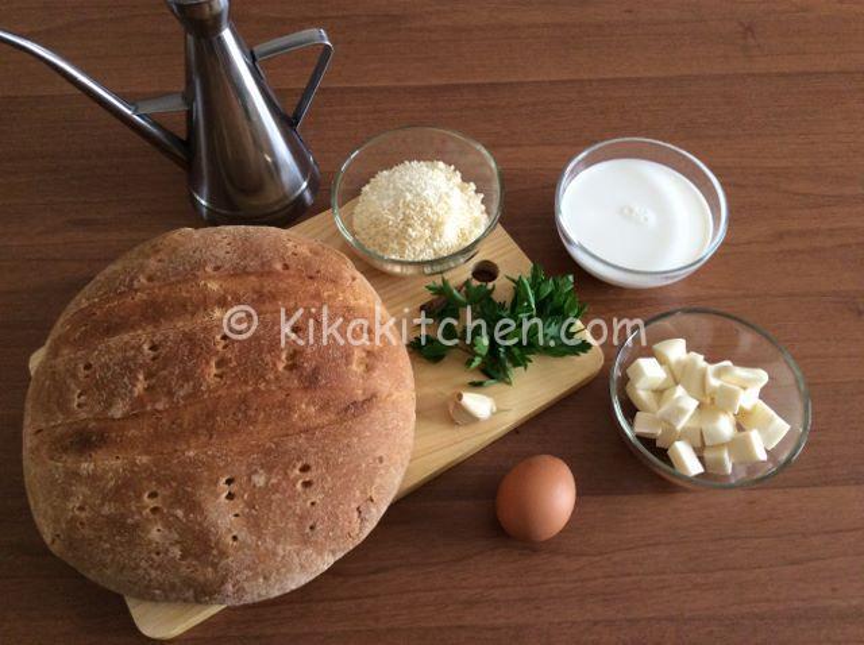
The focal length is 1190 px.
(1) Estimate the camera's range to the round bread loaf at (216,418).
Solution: 24.7 in.
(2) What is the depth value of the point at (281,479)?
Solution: 24.5 in.
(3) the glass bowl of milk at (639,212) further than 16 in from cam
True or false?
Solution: True.
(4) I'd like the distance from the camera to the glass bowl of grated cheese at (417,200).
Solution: 28.5 in.
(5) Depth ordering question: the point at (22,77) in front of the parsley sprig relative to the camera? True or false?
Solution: False.
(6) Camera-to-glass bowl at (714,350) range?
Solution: 29.0 in.
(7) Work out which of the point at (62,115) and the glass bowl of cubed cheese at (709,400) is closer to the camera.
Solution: The glass bowl of cubed cheese at (709,400).
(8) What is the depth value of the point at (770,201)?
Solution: 31.0 in.
